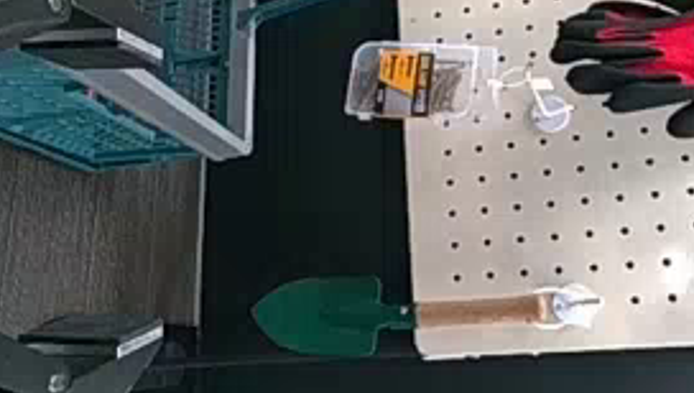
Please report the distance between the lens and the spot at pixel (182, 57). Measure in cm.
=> Maybe 53.4 cm.
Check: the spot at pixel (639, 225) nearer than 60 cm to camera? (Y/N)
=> Y
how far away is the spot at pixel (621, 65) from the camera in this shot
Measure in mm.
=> Roughly 378 mm.
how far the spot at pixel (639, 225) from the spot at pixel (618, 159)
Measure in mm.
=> Close to 61 mm.
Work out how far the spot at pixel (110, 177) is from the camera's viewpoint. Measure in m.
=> Close to 0.556 m.
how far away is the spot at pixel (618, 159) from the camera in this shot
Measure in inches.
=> Approximately 18.4 in.
